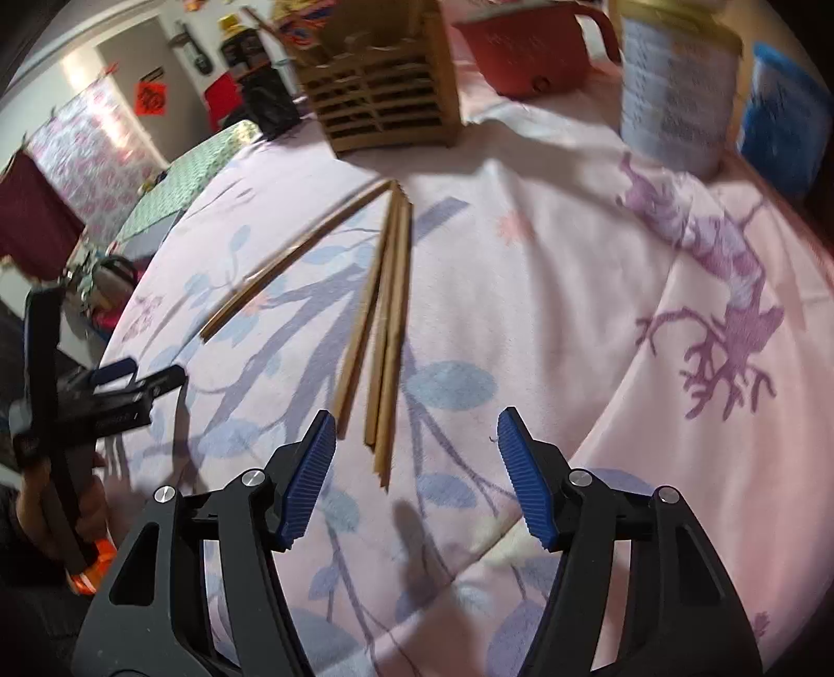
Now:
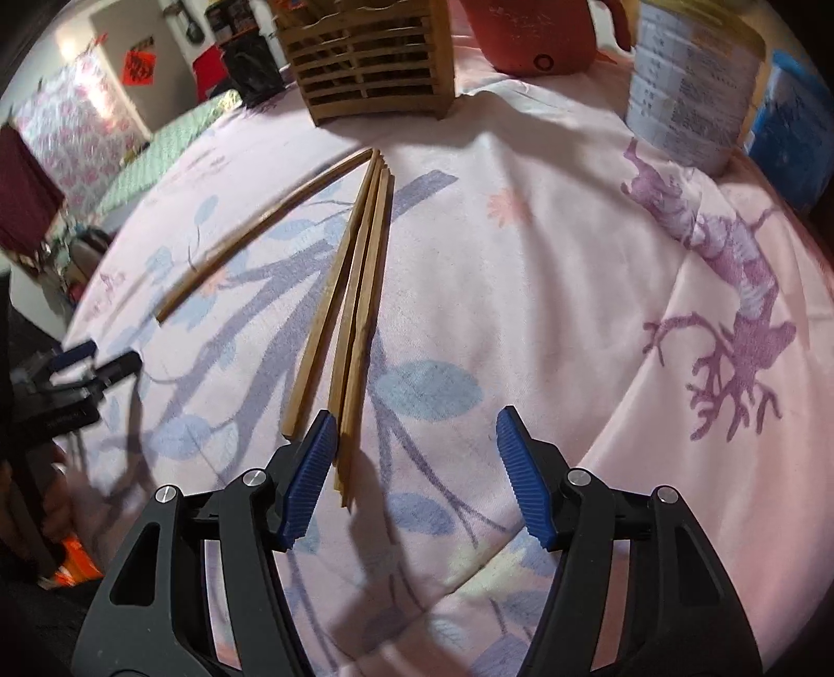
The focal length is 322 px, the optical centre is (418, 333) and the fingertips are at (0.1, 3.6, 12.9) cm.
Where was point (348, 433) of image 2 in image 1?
[385, 425]
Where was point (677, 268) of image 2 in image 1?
[668, 269]
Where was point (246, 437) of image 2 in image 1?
[293, 435]
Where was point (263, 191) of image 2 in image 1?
[294, 221]
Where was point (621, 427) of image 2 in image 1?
[618, 411]
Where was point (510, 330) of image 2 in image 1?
[520, 334]
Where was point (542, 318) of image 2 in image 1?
[546, 322]
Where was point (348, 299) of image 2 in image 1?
[380, 314]
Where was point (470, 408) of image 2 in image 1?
[487, 400]
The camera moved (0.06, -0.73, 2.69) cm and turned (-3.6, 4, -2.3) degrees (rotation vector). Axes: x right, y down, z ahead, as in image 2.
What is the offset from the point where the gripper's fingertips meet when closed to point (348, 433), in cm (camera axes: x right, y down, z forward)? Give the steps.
Same point in image 1: (385, 425)
Lens distortion: small
Without the rotation = (385, 425) rotated by (3.6, -4, 2.3) degrees = (360, 402)
Parallax in y = 402 − 433 = -31 px
Pixels from centre = 402 − 333 = 69 px
Depth = (focal length × move down − pixels from centre × move ahead) ÷ parallax = (322 × (-0.73) − 69 × 2.69) ÷ (-31) = (-235.06 − 185.61) ÷ (-31) = -420.67 ÷ (-31) = 13.6 cm
Right of the camera ≈ -3.1 cm
Down from the camera ≈ 4.5 cm
From the fingertips = (right, down, depth) − fingertips = (-3.1, 4.5, 13.6) − (0.1, 3.6, 12.9) = (-3.2, 0.9, 0.7) cm
Between the fingers? maybe
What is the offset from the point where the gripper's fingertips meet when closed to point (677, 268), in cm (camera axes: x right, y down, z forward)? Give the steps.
Same point in image 1: (668, 269)
Lens distortion: noticeable, but triangulation still works here
Without the rotation = (668, 269) rotated by (3.6, -4, 2.3) degrees = (639, 261)
Parallax in x = 639 − 677 = -38 px
Pixels from centre = 639 − 418 = 221 px
Depth = (focal length × move right − pixels from centre × move ahead) ÷ parallax = (322 × 0.06 − 221 × 2.69) ÷ (-38) = (19.32 − 594.49) ÷ (-38) = -575.17 ÷ (-38) = 15.1 cm
Right of the camera ≈ 16.4 cm
Down from the camera ≈ -4.1 cm
From the fingertips = (right, down, depth) − fingertips = (16.4, -4.1, 15.1) − (0.1, 3.6, 12.9) = (16.3, -7.7, 2.2) cm
Between the fingers? no
